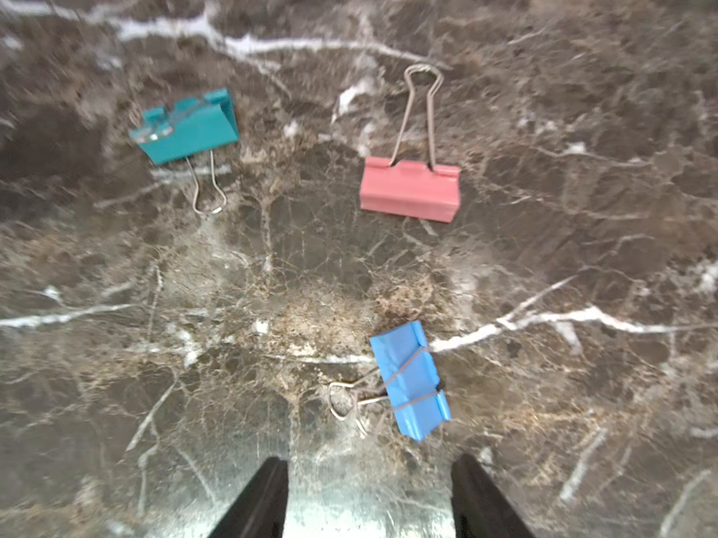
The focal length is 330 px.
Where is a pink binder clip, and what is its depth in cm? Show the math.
Location: (408, 188)
Endpoints: (407, 215), (430, 66)
Span in the image = sqrt((430 - 407)^2 + (215 - 66)^2) = 151 px
Actual span: about 8.4 cm
Depth = focal length * actual span / span in the image = 330 * 8.4 / 151 = 18.4 cm
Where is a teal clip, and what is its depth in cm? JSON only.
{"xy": [195, 127], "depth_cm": 17.3}
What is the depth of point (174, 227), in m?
0.19
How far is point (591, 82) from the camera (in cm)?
18.2
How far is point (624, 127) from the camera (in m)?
0.18
